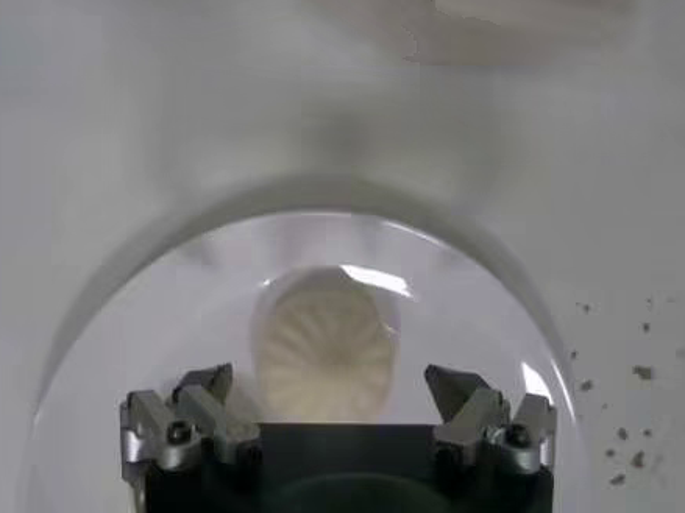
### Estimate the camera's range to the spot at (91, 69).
~28.6 cm

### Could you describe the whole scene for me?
A pale, round bun with pleats radiating from its center sits on a shiny white plate, with a two-fingered metal and black gripper reaching in from the bottom edge. The plate rests on a light surface, and small dark crumbs or specks are scattered to its right. A blurry pale shape is partly visible along the top edge.

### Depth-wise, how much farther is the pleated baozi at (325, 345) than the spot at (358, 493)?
~16.5 cm

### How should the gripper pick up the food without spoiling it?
Gently, with a light squeeze from the sides.

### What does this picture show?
It shows a robot gripper positioned over a white plate holding a pale pleated bun.

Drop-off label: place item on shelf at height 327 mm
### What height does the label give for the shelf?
327 mm

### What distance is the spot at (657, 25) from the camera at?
~35.3 cm

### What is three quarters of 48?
36

